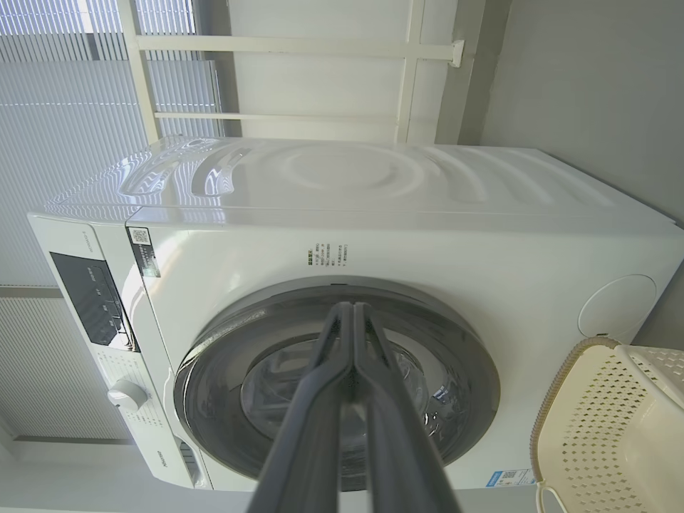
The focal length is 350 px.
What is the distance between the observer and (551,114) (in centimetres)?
72.6

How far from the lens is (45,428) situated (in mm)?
1780

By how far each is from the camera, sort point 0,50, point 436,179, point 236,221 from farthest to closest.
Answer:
point 0,50 > point 436,179 > point 236,221

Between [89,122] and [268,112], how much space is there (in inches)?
22.51

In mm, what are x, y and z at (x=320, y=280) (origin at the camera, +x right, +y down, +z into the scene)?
(-25, 28, 409)

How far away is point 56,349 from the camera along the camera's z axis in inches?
59.19

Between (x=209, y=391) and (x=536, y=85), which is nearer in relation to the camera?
(x=209, y=391)

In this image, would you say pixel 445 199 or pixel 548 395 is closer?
pixel 445 199

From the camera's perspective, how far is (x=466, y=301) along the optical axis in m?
0.449

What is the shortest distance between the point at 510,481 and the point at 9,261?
70.76 inches

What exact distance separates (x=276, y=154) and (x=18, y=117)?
112.0 cm

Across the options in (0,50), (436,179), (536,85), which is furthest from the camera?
(0,50)

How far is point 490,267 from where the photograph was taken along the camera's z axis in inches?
16.50

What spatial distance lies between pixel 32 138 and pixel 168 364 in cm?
111.7

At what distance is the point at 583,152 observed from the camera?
2.074ft

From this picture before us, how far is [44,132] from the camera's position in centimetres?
109.6

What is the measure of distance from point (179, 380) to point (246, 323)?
143mm

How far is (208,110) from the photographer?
108.9 centimetres

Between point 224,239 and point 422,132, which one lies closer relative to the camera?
point 224,239

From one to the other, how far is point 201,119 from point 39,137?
543 millimetres

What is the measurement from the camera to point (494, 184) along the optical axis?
0.475 m

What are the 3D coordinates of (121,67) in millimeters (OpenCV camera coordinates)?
(-655, -563, 1016)

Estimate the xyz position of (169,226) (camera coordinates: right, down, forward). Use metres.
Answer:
(-0.186, -0.032, 0.376)
